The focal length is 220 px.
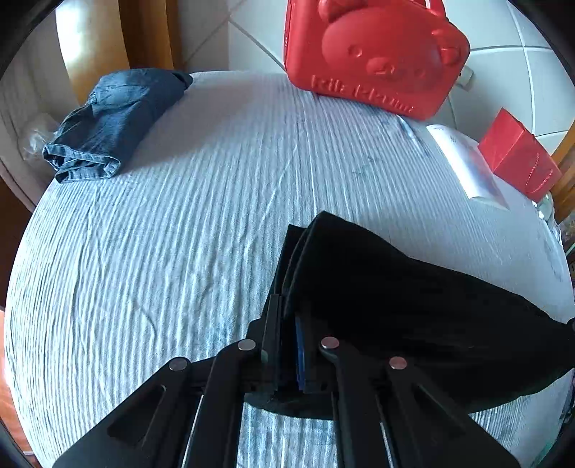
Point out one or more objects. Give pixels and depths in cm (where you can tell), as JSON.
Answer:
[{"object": "pale blue-and-white striped cloth", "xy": [179, 234], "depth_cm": 19.2}, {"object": "red gift bag", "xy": [517, 155]}, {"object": "white paper packet", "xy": [467, 162], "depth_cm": 28.4}, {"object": "red bear-faced case", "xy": [373, 54]}, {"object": "black garment", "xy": [413, 306], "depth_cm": 15.7}, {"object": "folded blue denim garment", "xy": [107, 119]}]

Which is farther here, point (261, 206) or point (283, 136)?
point (283, 136)

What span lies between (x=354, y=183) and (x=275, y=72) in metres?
0.351

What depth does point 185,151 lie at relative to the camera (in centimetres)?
24.2

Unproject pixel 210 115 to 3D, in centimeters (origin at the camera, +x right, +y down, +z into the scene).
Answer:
(-11.4, -19.8, 28.1)

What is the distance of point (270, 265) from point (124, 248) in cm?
14.8

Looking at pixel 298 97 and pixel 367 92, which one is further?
pixel 298 97

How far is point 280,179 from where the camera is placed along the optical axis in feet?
0.756

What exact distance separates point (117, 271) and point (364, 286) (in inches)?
8.70

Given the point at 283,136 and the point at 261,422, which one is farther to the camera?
the point at 283,136

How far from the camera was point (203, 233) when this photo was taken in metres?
0.194

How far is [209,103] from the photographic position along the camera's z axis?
0.299 metres

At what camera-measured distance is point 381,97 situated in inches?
11.53

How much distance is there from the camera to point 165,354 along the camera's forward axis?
14.4 cm

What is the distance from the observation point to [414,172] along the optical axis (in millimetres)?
264

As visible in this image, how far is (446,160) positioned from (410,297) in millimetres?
300

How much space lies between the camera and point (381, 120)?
31.9cm

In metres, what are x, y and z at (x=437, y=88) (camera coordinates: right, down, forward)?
(0.259, -0.267, 0.236)
